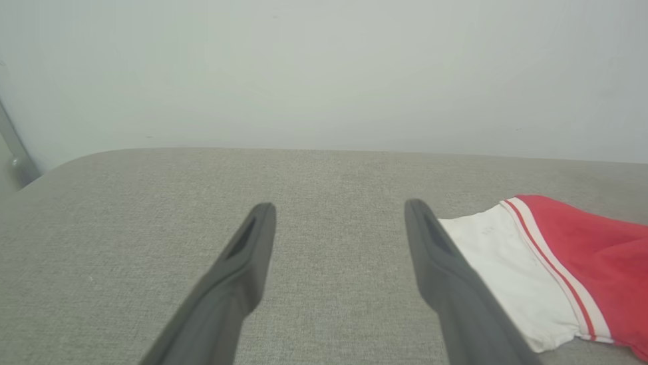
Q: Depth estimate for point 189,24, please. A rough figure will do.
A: The depth is 57 cm.
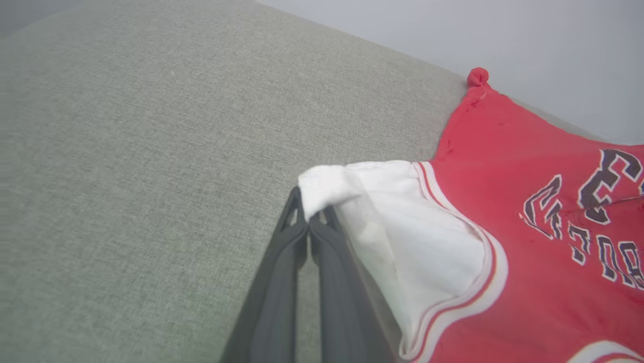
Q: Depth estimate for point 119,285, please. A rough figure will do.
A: The depth is 13 cm.
